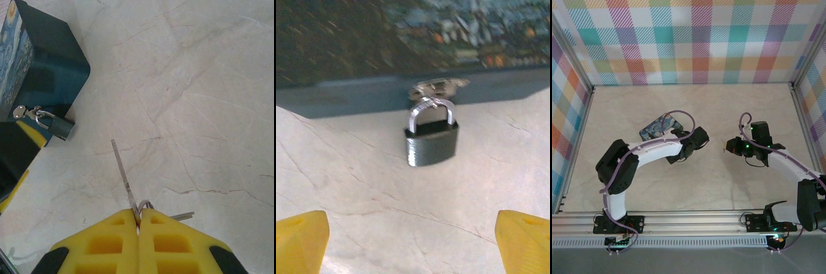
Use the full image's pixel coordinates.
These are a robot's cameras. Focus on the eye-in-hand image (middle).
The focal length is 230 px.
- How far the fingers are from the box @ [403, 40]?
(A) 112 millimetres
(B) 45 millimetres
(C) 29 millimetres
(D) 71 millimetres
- D
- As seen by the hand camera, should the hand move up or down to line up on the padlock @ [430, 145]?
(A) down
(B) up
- B
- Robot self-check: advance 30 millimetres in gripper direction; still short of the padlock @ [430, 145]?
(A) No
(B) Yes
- B
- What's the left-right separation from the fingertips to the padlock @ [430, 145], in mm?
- Right: 11 millimetres.
